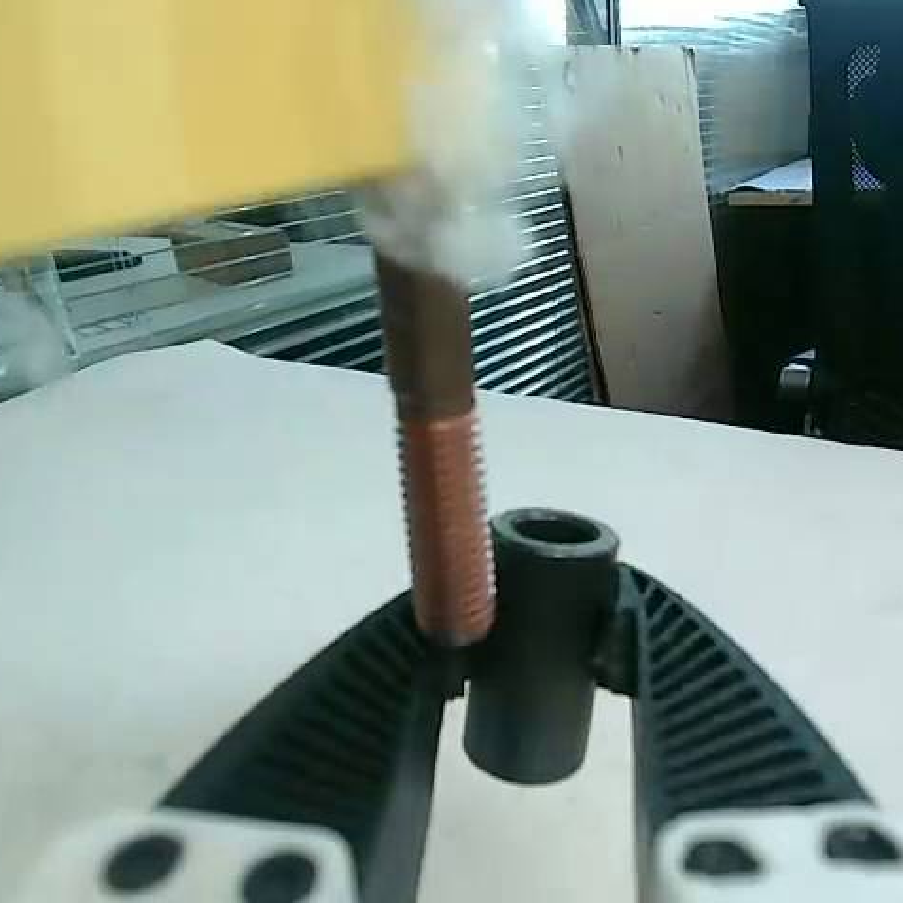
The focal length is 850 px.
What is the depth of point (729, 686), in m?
0.101
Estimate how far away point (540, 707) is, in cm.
12.2
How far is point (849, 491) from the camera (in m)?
0.407
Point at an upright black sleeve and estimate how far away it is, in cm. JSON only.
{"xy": [540, 646], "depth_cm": 11.9}
